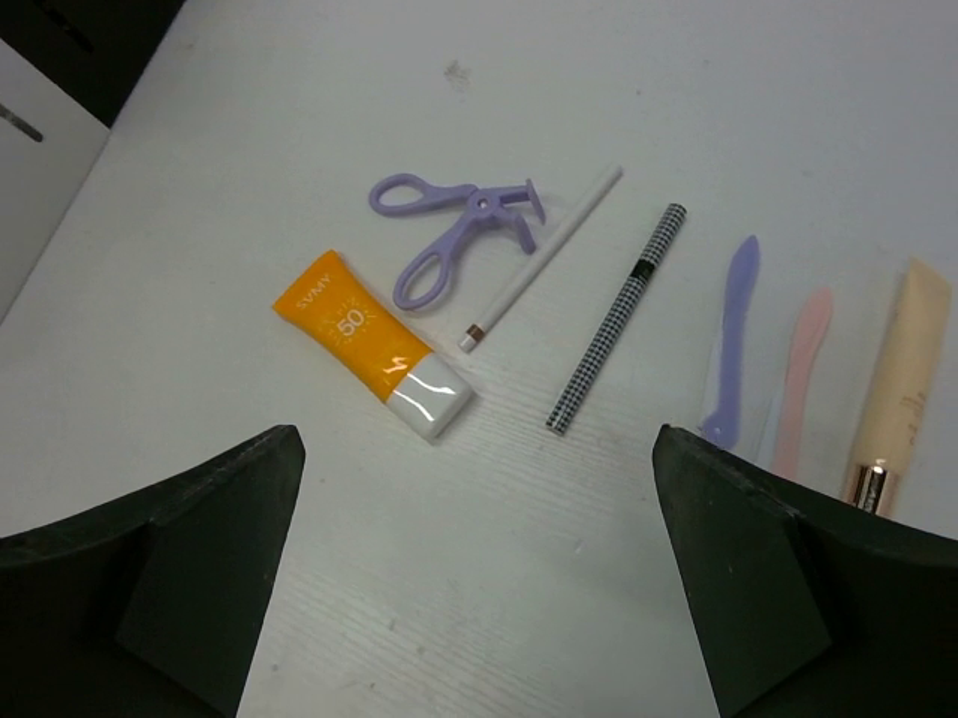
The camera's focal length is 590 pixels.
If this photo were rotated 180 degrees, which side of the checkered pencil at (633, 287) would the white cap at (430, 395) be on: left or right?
right
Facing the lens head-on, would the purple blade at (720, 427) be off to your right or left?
left
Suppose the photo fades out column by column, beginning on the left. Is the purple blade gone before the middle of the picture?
no
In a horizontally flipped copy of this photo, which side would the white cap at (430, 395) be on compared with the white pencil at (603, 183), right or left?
right
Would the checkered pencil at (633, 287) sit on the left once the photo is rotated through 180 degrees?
yes
